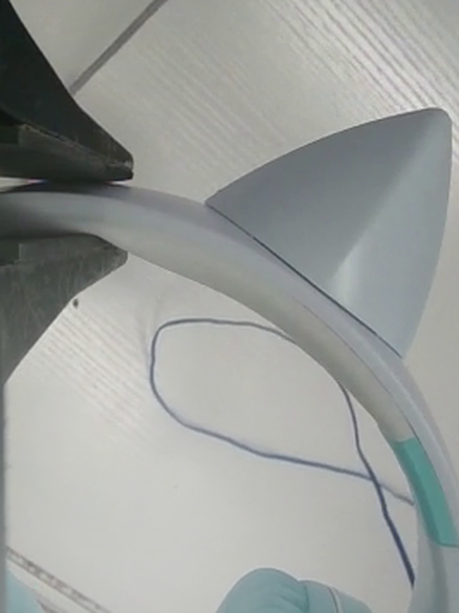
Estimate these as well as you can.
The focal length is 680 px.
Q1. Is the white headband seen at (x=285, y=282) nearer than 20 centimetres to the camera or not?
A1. Yes

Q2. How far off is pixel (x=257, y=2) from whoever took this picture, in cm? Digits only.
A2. 31.8

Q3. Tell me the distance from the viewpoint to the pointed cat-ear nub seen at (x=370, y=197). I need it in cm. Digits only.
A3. 12.8

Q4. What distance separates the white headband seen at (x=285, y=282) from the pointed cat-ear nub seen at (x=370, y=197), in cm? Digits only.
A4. 2.4

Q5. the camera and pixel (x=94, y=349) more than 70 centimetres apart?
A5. No

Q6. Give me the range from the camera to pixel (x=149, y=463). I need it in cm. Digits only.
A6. 40.6

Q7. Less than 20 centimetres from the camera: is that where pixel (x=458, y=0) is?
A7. No

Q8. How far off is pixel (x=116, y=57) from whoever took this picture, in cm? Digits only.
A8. 31.9

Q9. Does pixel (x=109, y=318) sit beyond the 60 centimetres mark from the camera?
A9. No

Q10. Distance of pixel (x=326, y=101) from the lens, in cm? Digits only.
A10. 34.1

